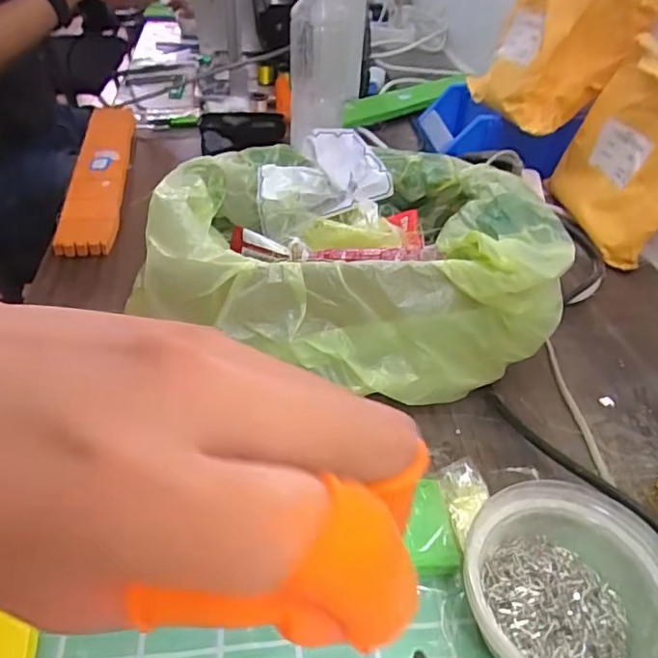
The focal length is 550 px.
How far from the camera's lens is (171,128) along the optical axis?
0.730 meters

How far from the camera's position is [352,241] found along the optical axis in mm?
380

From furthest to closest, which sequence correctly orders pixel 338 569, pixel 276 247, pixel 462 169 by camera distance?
pixel 462 169
pixel 276 247
pixel 338 569

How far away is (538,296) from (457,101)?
0.432m

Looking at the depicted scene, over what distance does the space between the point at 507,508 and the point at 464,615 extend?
0.197ft

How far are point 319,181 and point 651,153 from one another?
12.48 inches

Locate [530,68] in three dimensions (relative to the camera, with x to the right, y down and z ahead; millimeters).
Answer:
(208, -270, 573)

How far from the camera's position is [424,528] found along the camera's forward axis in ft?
1.018

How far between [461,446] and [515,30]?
1.545 feet

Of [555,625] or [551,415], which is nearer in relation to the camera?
[555,625]

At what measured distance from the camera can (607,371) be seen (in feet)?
1.426

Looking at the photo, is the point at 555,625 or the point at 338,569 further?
the point at 555,625

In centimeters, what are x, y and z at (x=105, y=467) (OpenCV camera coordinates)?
(-4.0, 2.5, 9.8)

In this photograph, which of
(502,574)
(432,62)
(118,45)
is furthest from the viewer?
(118,45)

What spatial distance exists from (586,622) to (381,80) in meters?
0.838

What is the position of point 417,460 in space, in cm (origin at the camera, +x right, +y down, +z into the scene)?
(2.0, 2.9, 12.4)

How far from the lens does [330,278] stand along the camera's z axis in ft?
1.125

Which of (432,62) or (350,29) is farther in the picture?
(432,62)

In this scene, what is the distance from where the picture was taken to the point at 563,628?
0.259 meters

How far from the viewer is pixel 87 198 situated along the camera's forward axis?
584 millimetres

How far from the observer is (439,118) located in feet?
2.313

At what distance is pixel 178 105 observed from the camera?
2.640 feet

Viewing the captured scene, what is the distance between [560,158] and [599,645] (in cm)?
52.6
